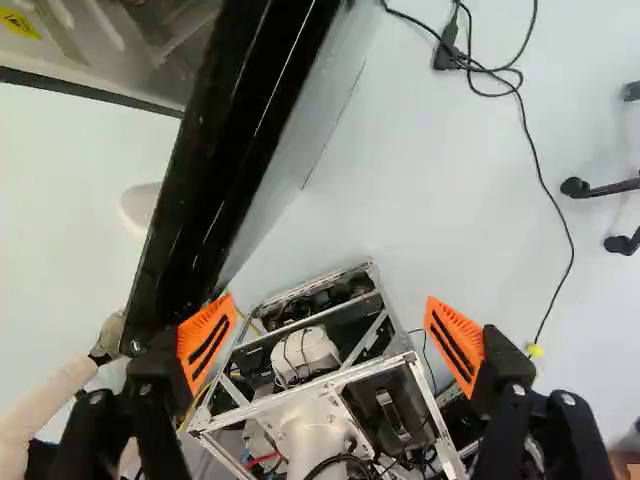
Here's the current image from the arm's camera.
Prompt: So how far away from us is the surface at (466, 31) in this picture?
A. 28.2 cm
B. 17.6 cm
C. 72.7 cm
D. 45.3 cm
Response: C.

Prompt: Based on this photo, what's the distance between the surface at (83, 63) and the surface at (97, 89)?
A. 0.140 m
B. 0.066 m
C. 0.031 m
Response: C.

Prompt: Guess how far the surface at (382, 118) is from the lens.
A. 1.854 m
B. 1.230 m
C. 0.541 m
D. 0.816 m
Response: D.

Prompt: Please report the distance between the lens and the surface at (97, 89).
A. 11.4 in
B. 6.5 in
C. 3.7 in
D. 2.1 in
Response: A.

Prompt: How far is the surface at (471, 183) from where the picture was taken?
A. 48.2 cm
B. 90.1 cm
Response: B.

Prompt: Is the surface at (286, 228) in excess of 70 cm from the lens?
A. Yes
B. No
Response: A.

